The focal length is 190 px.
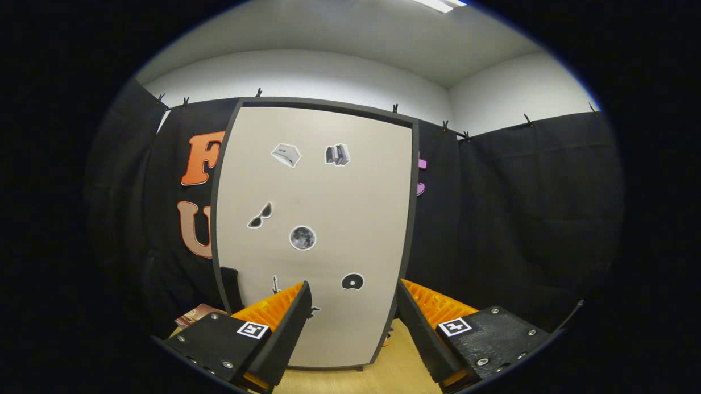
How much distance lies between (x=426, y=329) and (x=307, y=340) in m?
0.335

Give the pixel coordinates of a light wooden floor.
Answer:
[378, 381]

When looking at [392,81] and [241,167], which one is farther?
[392,81]

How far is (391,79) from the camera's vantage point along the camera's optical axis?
3.672ft

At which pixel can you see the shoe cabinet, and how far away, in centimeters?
(315, 221), 27.0 centimeters

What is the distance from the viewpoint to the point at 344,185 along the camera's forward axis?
0.281 metres

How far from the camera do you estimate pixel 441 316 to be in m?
0.077

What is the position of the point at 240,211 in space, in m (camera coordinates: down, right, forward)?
(0.024, -0.168, 0.249)

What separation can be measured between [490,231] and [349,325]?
0.871 m

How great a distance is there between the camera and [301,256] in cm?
26.3

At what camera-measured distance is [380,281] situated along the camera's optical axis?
11.16 inches

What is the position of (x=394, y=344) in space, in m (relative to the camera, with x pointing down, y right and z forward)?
(0.710, 0.185, 0.527)

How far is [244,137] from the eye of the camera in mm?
255

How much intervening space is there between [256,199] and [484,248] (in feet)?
3.350

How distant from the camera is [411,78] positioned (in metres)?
1.170

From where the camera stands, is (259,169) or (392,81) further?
(392,81)

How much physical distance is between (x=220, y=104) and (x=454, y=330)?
1.134 meters

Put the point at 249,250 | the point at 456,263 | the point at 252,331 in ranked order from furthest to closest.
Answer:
1. the point at 456,263
2. the point at 249,250
3. the point at 252,331

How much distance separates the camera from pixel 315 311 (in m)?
0.260
